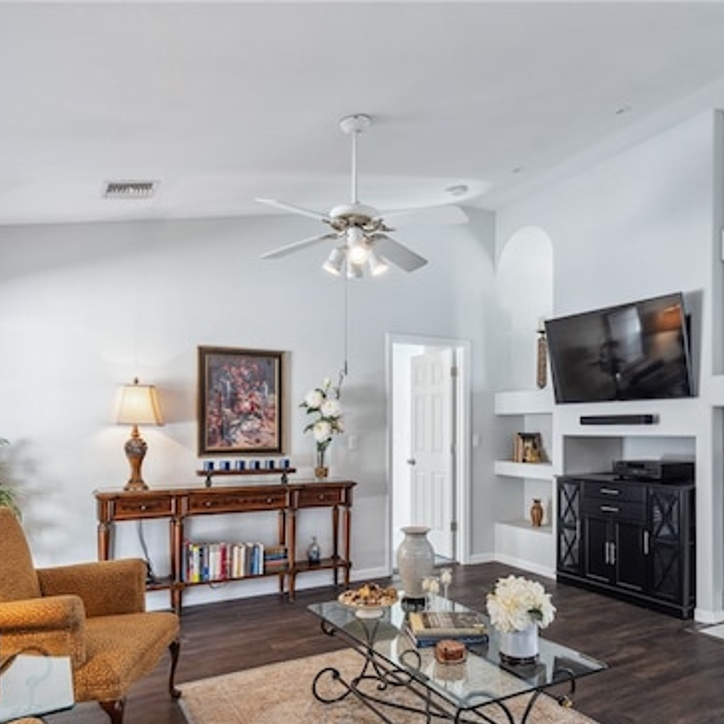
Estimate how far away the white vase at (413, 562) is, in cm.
309.8
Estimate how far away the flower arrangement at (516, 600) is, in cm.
238.5
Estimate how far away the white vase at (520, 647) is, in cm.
243.4
